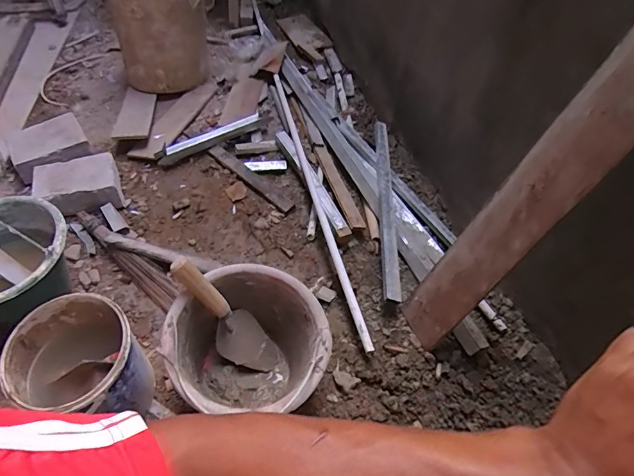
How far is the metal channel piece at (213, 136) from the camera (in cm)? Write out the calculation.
Edge pixels: (158, 164), (268, 117)
Real size ≈ 33.7 cm
Size in the image = √((268 - 158)² + (164 - 117)²) = 120 px
Focal length ≈ 420 px
Distance = focal length · real size / size in the image = 420 · 33.7 / 120 = 118.0 cm
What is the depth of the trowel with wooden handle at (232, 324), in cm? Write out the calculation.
Edge pixels: (177, 257), (266, 372)
Real size ≈ 24.8 cm
Size in the image = √((266 - 177)² + (372 - 257)²) = 145 px
Distance = focal length · real size / size in the image = 420 · 24.8 / 145 = 71.8 cm
